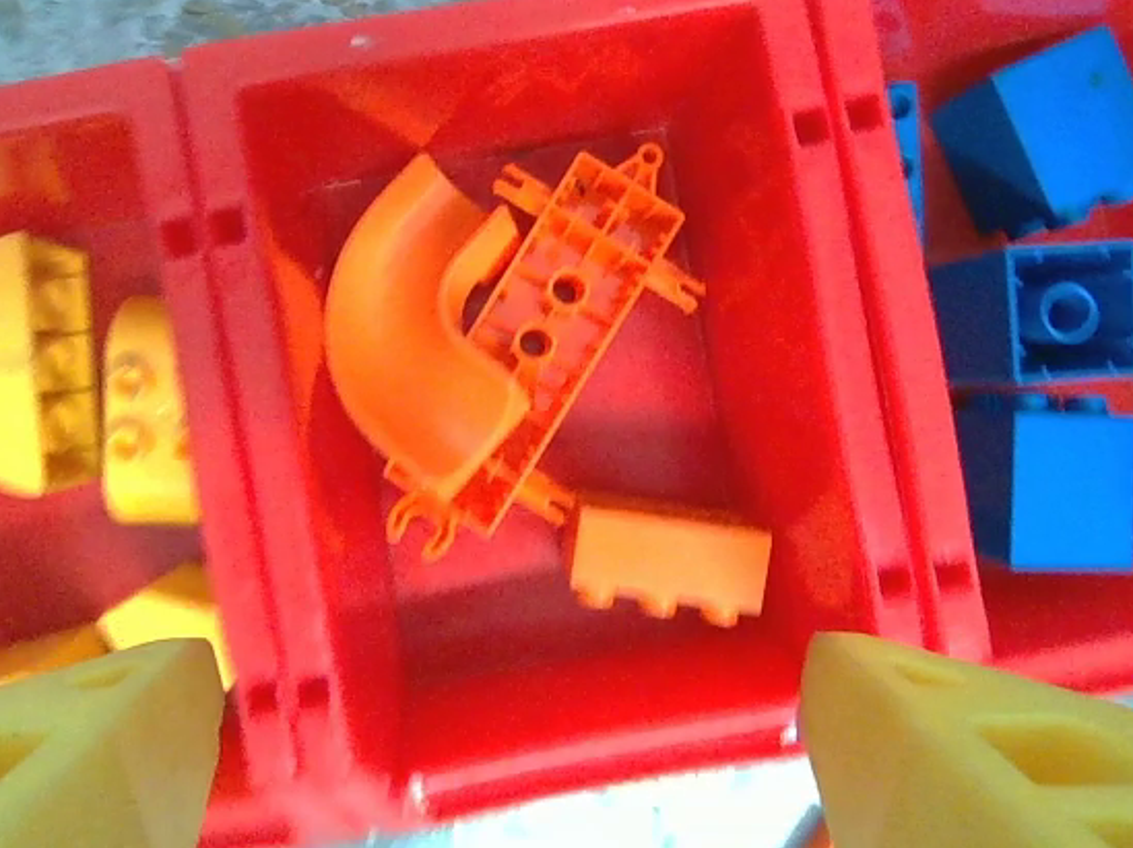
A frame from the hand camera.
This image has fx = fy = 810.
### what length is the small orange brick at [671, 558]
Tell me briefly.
4.7 centimetres, roughly.

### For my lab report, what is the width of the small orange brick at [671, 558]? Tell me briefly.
That'd be about 2.6 centimetres.

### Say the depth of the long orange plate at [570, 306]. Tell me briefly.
About 20.5 centimetres from the camera.

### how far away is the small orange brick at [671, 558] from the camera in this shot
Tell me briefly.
It's 19.7 centimetres away.

